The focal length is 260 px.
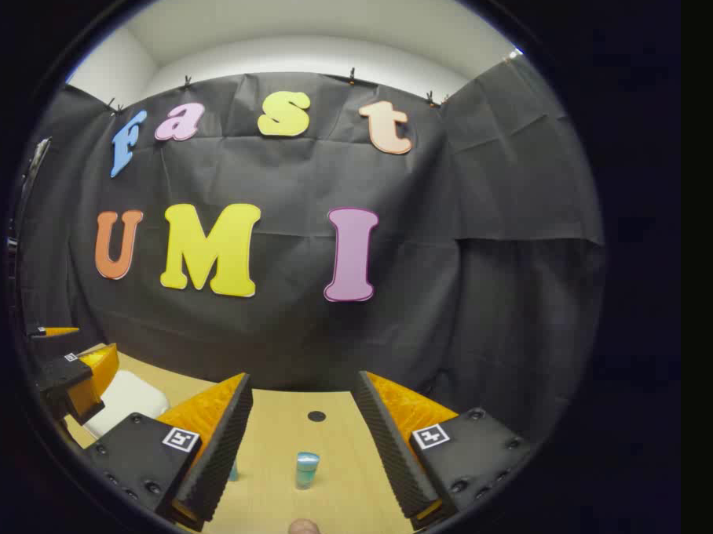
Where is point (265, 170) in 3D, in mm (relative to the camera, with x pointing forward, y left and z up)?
(706, 282, 358)

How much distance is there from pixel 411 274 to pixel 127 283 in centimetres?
99.8

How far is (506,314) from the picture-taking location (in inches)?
28.77

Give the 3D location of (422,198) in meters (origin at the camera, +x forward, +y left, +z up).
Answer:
(0.871, -0.253, 0.282)

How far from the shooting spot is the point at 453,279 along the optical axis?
884 mm

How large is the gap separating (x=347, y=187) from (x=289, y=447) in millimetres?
873

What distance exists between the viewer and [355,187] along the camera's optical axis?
2.548 feet

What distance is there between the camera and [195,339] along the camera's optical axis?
2.089ft

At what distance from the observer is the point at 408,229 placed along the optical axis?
84.1 cm

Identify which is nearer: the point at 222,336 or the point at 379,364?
the point at 222,336

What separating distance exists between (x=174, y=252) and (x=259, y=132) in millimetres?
557

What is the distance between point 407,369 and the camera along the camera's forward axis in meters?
0.83

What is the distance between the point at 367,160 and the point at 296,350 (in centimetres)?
75.9

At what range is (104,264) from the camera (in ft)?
1.80

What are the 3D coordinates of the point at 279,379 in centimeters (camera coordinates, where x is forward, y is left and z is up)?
(71.9, 23.7, -43.1)

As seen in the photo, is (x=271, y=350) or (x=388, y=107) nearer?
(x=271, y=350)

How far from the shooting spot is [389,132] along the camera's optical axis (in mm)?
837

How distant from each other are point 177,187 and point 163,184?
0.204ft

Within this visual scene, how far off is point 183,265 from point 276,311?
1.124 ft

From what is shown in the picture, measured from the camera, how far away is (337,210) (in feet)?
2.44
